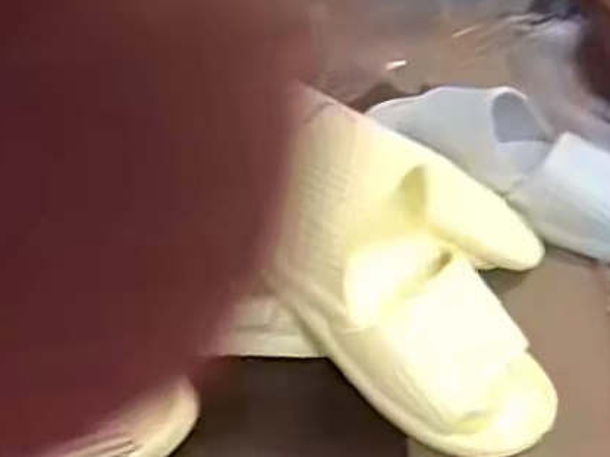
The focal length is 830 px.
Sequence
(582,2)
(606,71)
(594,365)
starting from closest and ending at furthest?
1. (594,365)
2. (606,71)
3. (582,2)

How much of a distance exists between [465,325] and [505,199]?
18.8 centimetres

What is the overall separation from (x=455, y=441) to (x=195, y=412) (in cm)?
15.9

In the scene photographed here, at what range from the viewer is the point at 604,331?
58.5 centimetres

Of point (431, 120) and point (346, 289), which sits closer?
point (346, 289)

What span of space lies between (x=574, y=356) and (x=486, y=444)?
12.0cm

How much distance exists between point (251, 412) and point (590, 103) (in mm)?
510

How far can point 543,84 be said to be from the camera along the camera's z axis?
2.809 ft

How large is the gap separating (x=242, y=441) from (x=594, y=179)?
35.4 cm

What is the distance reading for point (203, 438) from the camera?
507 millimetres

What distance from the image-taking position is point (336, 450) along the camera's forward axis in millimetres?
512

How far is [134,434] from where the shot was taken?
491 mm

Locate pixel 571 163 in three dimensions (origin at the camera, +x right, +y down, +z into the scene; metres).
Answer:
(0.216, -0.053, 0.665)

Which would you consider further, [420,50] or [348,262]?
[420,50]

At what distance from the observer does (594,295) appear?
0.61 metres

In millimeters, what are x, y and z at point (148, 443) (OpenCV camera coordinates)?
(-93, 128, 491)

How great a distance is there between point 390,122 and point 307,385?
0.846 ft

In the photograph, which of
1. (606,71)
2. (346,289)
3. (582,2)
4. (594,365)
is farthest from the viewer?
(582,2)

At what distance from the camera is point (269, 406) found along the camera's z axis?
0.52 metres

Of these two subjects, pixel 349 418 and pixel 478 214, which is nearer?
pixel 349 418

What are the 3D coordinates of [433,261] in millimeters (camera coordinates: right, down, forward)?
(79, 20, 510)

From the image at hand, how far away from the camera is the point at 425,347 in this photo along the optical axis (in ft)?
1.63

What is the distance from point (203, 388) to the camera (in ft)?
1.70
